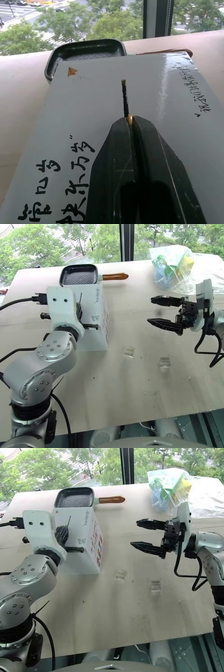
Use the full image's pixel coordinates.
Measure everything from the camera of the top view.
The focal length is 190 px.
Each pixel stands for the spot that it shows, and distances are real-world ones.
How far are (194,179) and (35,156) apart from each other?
0.269ft

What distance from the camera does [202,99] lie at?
12.3 centimetres

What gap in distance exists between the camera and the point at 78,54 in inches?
16.67

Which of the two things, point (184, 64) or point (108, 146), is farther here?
point (184, 64)

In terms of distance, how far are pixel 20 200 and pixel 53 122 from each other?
0.049 meters

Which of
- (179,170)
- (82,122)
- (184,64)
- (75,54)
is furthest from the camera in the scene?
(75,54)

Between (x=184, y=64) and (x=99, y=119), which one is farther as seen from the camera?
(x=184, y=64)

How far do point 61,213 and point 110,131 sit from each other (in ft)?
0.130

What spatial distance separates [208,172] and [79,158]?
0.064 metres

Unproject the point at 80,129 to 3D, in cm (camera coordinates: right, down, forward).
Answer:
(-1.9, 1.1, 11.1)

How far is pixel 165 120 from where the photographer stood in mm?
112

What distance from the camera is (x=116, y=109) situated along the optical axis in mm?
121

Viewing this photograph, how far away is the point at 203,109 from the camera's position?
0.117 metres

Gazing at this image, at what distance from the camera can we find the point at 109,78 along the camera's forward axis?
146 mm

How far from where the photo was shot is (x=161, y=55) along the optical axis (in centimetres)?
16.4

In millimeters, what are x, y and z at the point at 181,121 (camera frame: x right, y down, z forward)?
(42, 6, 111)

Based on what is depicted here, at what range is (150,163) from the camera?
0.206 feet
